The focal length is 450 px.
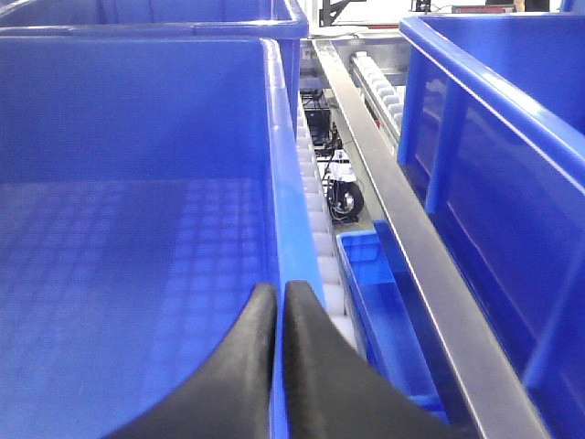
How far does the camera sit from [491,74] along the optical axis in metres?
0.320

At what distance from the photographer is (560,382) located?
0.869 feet

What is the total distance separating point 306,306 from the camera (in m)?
0.100

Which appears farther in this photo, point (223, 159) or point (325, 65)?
point (325, 65)

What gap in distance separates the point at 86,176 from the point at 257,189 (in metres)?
0.191

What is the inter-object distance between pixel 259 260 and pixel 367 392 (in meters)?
0.336

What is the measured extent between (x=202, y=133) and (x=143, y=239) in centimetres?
12.7

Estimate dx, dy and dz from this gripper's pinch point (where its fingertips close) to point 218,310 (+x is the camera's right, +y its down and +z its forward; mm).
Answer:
(-49, 56, 231)

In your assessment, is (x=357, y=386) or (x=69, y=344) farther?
(x=69, y=344)

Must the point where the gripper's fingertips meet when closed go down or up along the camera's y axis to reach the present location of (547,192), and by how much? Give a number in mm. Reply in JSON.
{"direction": "up", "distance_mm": 34}

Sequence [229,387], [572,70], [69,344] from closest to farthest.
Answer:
[229,387], [69,344], [572,70]

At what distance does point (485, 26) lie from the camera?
18.74 inches

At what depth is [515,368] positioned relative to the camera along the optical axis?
12.38 inches

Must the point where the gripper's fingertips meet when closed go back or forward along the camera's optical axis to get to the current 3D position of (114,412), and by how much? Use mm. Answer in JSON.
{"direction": "forward", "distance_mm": 161}

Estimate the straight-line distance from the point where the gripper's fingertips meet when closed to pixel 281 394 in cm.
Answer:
3.5

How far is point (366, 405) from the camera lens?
0.216 ft

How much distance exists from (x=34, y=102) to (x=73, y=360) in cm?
26.9

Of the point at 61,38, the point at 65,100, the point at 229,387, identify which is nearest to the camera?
the point at 229,387

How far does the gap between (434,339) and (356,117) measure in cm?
36.6

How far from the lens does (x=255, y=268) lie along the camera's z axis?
39.3cm

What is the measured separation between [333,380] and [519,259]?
28.1cm

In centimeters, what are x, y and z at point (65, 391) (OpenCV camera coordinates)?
(-14.0, 12.4, 29.3)

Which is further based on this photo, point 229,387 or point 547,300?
point 547,300

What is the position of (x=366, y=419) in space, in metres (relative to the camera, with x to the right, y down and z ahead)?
(0.012, 0.030, 0.062)

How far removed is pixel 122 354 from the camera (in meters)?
0.317

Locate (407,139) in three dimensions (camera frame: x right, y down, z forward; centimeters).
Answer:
(14.3, -6.9, 51.8)

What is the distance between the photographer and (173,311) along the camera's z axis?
352 millimetres
